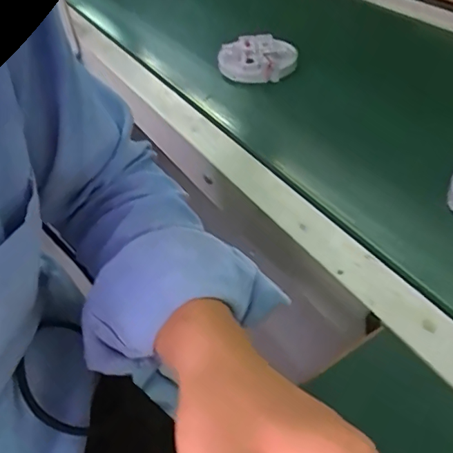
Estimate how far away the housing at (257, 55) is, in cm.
61.9
